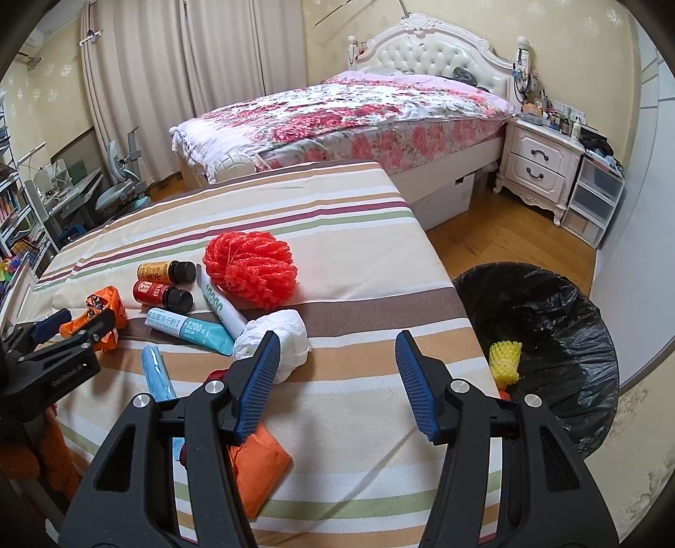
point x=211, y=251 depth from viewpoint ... 18.6 centimetres
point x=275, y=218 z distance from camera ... 28.1 centimetres
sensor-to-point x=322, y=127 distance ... 62.1 centimetres
